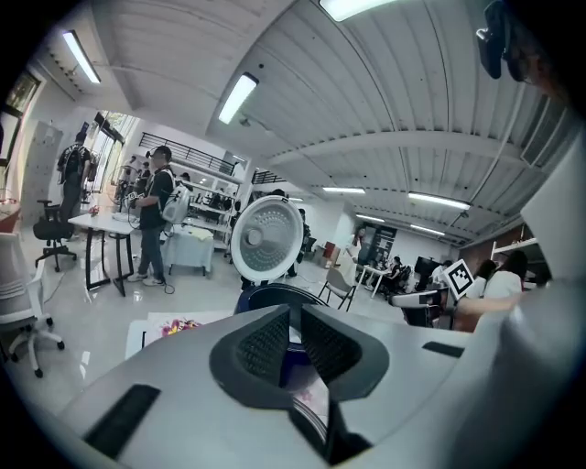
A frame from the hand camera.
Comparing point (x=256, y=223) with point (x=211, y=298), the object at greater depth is point (x=211, y=298).
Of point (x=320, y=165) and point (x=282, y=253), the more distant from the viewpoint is point (x=320, y=165).
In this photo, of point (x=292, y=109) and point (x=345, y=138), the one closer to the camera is point (x=292, y=109).
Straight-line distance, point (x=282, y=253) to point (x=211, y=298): 1.66 m.
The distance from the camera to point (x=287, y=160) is 3.15 m.
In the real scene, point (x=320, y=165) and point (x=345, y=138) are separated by 1.26 m, point to point.
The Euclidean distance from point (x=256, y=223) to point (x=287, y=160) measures 3.34 m.
